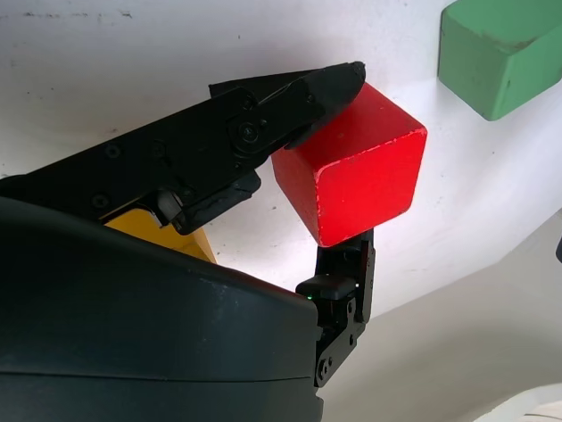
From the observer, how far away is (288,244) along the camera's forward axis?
1.033 feet

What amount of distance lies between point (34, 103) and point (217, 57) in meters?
0.07

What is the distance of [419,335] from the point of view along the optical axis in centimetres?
94.1

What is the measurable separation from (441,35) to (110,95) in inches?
6.90

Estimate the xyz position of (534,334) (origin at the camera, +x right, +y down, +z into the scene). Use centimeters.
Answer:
(68.7, 33.3, 92.0)

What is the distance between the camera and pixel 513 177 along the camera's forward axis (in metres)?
0.43

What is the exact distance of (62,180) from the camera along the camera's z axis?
7.0 cm

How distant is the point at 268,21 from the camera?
15.0 cm

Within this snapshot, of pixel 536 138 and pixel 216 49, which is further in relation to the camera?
pixel 536 138

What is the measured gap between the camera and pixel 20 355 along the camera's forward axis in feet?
0.15

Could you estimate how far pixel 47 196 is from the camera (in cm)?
6.9

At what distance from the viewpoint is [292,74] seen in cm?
17.1

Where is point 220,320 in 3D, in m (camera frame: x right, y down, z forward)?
(-0.012, 0.022, 0.070)

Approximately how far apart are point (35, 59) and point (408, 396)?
0.98 metres

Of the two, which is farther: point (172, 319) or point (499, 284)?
point (499, 284)

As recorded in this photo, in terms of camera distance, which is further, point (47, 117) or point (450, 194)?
point (450, 194)

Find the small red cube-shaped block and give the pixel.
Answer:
(353, 166)
